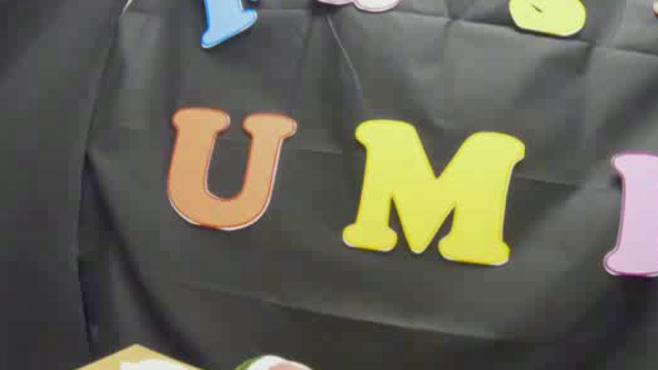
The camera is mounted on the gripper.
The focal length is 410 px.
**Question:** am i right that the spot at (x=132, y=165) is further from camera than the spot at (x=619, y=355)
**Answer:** yes

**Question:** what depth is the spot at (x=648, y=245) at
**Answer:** Somewhere near 66.2 centimetres.

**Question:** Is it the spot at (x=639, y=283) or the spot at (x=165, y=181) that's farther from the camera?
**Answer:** My answer is the spot at (x=165, y=181).

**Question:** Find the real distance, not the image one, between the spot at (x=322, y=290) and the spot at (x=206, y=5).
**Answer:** About 93.4 centimetres apart.

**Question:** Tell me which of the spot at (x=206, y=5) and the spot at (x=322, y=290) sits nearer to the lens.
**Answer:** The spot at (x=322, y=290) sits closer.

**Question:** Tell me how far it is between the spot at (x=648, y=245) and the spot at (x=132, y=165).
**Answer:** 125.7 centimetres

